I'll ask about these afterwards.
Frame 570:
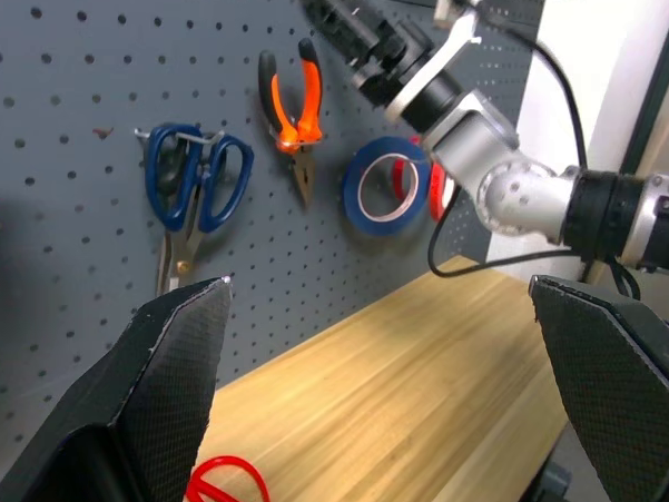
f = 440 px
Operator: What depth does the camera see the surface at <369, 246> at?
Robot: Roughly 57.1 centimeters from the viewpoint.
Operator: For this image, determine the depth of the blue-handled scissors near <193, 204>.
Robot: It's about 32.4 centimeters away.
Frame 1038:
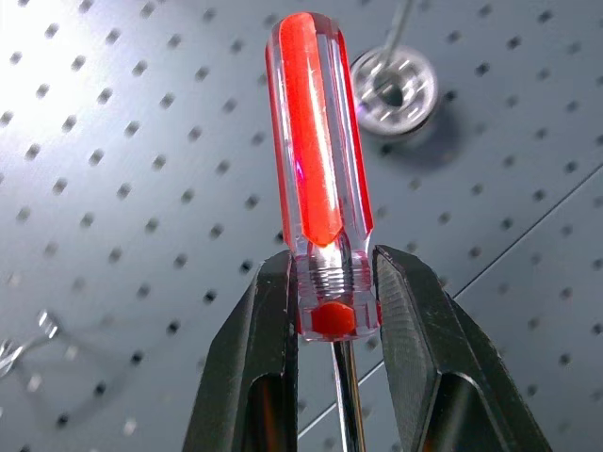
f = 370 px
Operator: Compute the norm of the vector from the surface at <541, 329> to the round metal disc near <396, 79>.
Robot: Roughly 15.0 centimeters in a straight line.
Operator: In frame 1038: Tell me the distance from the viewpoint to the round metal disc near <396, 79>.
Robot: I'd say 18.1 centimeters.
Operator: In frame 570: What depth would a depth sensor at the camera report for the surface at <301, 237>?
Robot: The depth is 47.2 centimeters.
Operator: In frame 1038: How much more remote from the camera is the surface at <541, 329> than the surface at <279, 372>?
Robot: Around 12.9 centimeters, I think.
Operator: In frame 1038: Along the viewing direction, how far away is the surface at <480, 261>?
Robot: It's 19.2 centimeters away.
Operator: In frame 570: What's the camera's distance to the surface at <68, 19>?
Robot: It's 25.6 centimeters away.
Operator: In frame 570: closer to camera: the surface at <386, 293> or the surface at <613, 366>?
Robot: the surface at <613, 366>
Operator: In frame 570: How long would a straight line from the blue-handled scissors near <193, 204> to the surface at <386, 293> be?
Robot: The distance is about 38.4 centimeters.
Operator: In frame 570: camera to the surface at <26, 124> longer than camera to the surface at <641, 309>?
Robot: Yep
